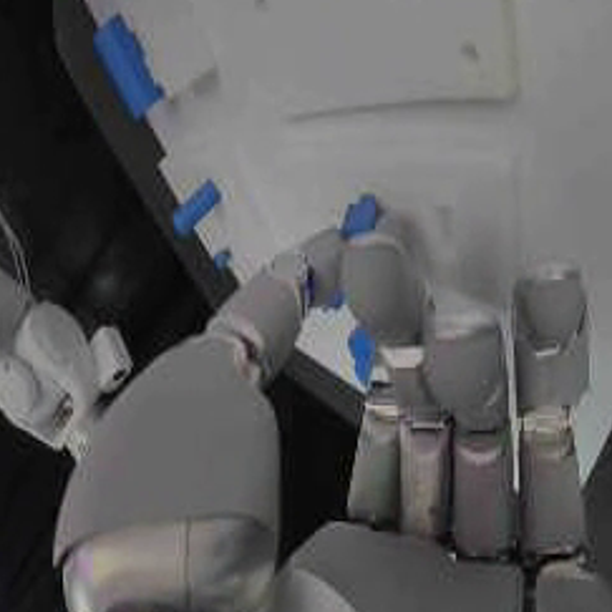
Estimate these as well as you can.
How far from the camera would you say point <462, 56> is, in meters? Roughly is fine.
0.08
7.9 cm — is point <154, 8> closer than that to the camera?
no
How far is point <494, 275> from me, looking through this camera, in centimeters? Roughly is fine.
12
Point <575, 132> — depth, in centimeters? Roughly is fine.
7
